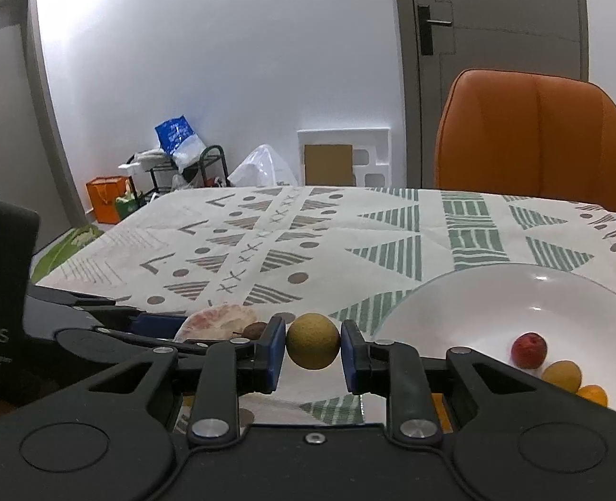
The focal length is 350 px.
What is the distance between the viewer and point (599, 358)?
0.17 meters

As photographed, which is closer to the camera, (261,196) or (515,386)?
(515,386)

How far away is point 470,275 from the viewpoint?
0.24m

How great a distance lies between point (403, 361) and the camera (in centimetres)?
8.7

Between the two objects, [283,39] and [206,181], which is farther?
[206,181]

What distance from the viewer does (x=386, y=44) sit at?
4.501ft

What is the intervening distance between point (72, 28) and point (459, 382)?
9.611ft

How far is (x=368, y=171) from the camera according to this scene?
5.528 ft

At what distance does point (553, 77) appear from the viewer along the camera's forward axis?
1.851 feet

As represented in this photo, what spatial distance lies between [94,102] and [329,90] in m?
1.72

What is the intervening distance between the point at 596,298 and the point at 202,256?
373 millimetres

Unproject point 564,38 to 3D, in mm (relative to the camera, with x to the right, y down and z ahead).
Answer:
(1129, -928, 1041)

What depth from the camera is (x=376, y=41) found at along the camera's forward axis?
1.38 metres

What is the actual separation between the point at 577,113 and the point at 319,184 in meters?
1.34

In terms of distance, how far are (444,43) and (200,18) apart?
4.098ft

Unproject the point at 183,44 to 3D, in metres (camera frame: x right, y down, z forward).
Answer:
(-0.699, -1.138, 1.650)

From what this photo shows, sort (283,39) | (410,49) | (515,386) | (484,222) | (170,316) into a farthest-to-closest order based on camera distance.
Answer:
1. (283,39)
2. (410,49)
3. (484,222)
4. (170,316)
5. (515,386)

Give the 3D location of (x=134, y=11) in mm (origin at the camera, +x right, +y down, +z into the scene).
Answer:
(-1067, -1435, 1602)

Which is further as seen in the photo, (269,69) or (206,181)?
(206,181)

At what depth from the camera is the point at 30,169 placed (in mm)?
2026

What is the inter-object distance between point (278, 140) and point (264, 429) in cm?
184.6

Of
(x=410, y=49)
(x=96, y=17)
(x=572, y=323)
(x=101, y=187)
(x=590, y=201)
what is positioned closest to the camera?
(x=572, y=323)

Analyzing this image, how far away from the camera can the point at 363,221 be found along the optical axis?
15.76 inches
